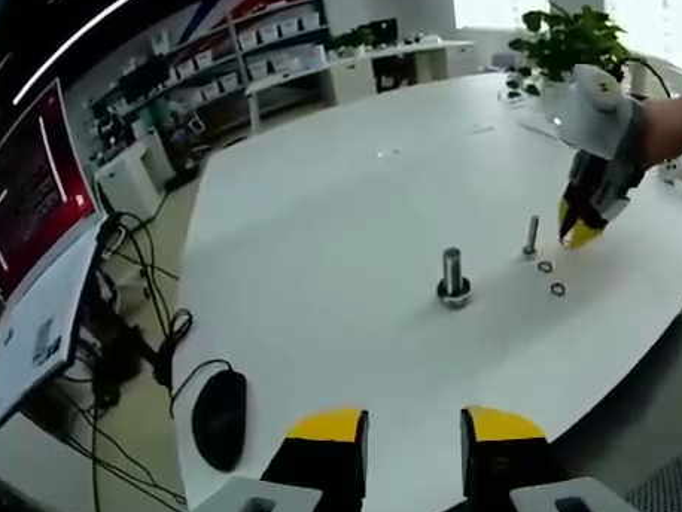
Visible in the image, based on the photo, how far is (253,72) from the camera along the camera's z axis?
421.9 cm

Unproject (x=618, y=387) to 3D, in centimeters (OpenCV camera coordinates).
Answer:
(26.0, 12.8, 19.5)

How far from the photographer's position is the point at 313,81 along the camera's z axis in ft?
14.195

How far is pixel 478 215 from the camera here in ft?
1.397

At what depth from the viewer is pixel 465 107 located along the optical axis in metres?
0.809

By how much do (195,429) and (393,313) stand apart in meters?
0.255

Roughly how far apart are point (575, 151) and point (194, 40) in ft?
17.913

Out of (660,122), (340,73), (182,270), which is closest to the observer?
(660,122)

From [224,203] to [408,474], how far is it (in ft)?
2.174

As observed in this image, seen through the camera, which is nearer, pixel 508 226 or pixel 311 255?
pixel 508 226

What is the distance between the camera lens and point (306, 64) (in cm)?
273.4

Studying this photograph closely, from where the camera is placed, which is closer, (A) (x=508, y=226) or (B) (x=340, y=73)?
(A) (x=508, y=226)

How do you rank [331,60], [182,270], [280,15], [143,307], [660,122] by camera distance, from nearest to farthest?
1. [660,122]
2. [182,270]
3. [143,307]
4. [331,60]
5. [280,15]

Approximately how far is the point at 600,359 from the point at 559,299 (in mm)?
86

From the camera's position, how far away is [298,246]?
48.8 cm

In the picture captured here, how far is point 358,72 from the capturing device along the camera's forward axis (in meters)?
2.570

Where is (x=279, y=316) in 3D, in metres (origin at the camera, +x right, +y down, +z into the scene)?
(-0.080, 0.075, 0.392)

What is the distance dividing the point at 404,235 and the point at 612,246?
0.300m

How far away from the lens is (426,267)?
14.95 inches

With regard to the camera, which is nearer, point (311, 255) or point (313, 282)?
point (313, 282)

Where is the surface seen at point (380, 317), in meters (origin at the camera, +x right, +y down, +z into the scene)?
(0.043, 0.069, 0.345)

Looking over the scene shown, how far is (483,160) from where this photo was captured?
0.546 meters

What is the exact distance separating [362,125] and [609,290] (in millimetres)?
754
